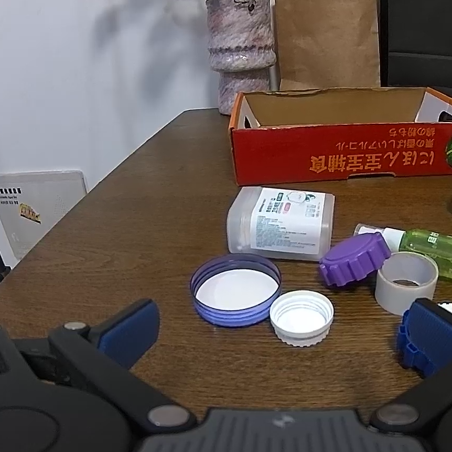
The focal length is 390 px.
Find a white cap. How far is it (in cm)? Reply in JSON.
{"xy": [302, 318], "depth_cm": 24.7}
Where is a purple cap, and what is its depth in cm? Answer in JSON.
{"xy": [355, 261], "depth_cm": 26.5}
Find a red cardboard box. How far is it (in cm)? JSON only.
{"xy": [362, 158], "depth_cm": 45.2}
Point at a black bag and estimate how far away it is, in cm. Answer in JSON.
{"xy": [445, 34], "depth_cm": 64.9}
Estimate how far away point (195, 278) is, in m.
0.29
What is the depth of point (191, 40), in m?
0.81
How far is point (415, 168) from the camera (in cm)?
46.3
